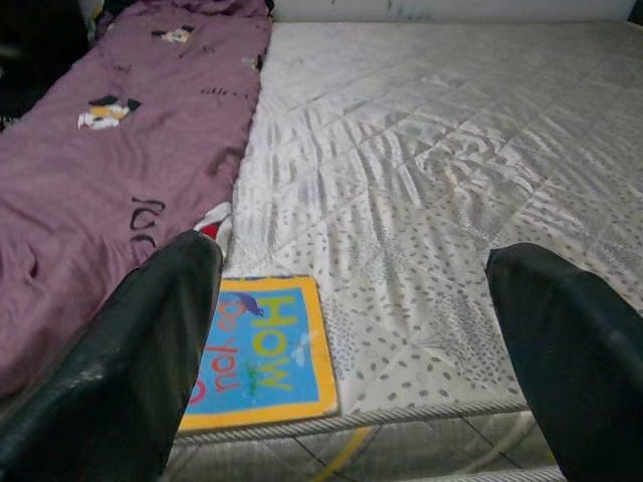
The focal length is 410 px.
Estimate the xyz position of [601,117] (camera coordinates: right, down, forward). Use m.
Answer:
(0.563, -0.240, 0.826)

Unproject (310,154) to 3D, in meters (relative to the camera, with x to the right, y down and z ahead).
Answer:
(-0.019, -0.138, 0.685)

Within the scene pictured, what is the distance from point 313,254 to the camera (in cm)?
49.9

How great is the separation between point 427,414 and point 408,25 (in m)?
1.314

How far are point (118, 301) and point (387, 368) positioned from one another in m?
0.349

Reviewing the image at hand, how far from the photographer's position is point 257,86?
2.837 ft

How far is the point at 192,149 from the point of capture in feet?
2.107

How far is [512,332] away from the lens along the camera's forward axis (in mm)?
92

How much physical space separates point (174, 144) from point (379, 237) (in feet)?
1.220

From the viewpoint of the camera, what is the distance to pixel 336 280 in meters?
0.469

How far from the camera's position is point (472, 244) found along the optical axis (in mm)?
518

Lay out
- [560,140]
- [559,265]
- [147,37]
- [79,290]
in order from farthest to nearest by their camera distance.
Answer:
1. [147,37]
2. [560,140]
3. [79,290]
4. [559,265]

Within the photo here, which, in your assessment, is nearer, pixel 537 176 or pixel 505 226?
pixel 505 226

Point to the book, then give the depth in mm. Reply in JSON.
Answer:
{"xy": [259, 348], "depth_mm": 387}

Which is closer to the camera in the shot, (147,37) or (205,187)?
(205,187)

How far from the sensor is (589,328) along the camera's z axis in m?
0.066

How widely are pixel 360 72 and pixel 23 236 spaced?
77.5cm

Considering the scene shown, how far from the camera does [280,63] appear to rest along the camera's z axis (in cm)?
102.0
